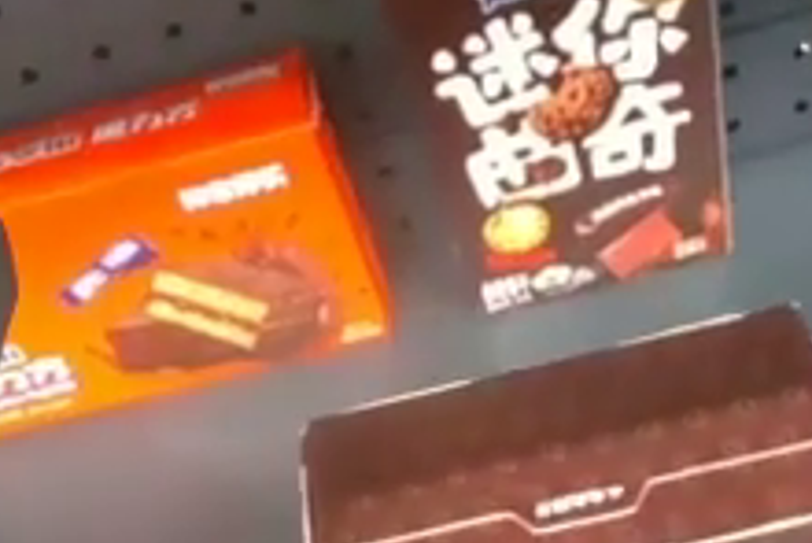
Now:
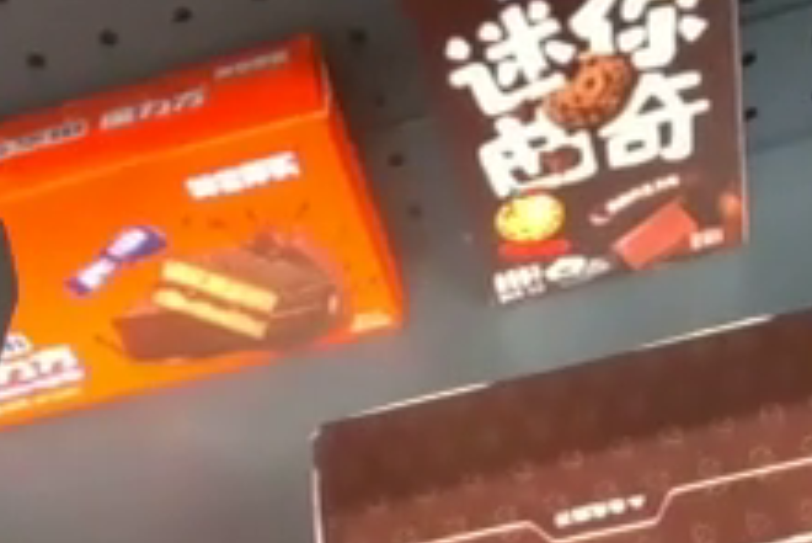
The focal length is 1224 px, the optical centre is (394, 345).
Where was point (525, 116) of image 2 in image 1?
[511, 127]
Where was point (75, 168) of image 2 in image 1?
[69, 180]
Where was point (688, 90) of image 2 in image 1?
[670, 101]
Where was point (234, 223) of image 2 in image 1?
[225, 234]
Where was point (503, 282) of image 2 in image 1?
[491, 292]
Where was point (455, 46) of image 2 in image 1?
[441, 58]
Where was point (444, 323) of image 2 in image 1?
[432, 332]
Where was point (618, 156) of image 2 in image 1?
[602, 167]
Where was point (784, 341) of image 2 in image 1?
[757, 337]
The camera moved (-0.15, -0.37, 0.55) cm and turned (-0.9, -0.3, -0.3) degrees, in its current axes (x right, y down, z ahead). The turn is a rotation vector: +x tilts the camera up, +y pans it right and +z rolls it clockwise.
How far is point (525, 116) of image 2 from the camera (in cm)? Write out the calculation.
Match in image 1: (511, 127)
Lens distortion: small
Corrected for the turn = (511, 127) rotated by (0.9, 0.3, 0.3) degrees = (519, 108)
Parallax in y = 108 - 116 = -8 px, too small to triangulate
Depth by eye ≈ 36.4 cm
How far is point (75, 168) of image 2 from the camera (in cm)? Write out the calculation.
Match in image 1: (69, 180)
Lens distortion: small
Corrected for the turn = (69, 180) rotated by (0.9, 0.3, 0.3) degrees = (76, 159)
Parallax in y = 159 - 168 = -9 px, too small to triangulate
Depth by eye ≈ 36.6 cm
